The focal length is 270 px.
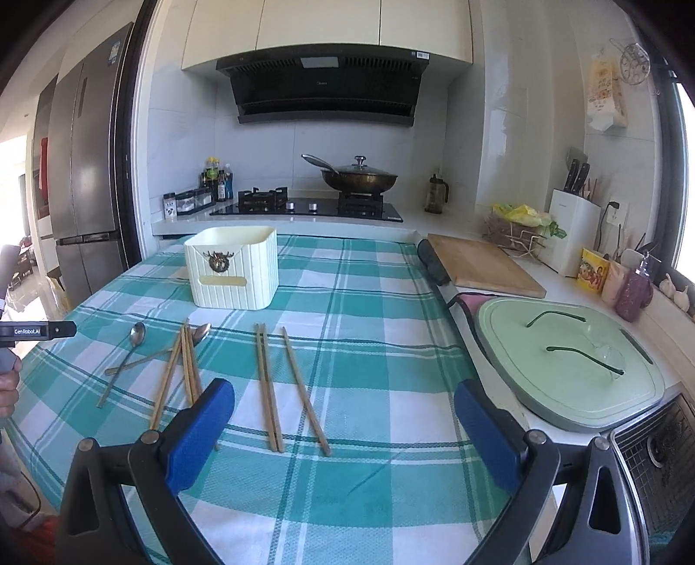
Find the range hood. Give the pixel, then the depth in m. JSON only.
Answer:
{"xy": [326, 82], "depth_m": 0.916}

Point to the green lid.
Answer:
[569,365]

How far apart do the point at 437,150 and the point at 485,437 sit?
145.6cm

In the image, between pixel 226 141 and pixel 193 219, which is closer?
pixel 193 219

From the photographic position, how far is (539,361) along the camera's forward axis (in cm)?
25.5

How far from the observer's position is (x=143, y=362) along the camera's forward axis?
32.0 cm

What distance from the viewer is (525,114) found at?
641 mm

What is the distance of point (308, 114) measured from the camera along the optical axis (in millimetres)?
1074

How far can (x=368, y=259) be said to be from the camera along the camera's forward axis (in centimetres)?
72.6

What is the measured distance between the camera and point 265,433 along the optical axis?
0.258 m

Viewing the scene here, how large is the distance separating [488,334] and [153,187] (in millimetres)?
1216

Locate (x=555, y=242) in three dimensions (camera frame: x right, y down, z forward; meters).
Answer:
(0.651, -0.179, 0.611)

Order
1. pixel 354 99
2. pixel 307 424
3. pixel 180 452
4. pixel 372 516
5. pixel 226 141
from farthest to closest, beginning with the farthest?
1. pixel 226 141
2. pixel 354 99
3. pixel 307 424
4. pixel 372 516
5. pixel 180 452

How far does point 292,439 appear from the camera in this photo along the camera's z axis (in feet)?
0.835

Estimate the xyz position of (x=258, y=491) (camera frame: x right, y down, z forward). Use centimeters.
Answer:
(-7.9, 17.8, 19.3)

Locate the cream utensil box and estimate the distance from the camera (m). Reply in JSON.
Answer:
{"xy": [234, 270], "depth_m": 0.431}

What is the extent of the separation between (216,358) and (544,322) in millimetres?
499

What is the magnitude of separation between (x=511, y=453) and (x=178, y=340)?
43.9 centimetres

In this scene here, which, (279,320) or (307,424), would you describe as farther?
(279,320)

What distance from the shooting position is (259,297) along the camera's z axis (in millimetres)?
462
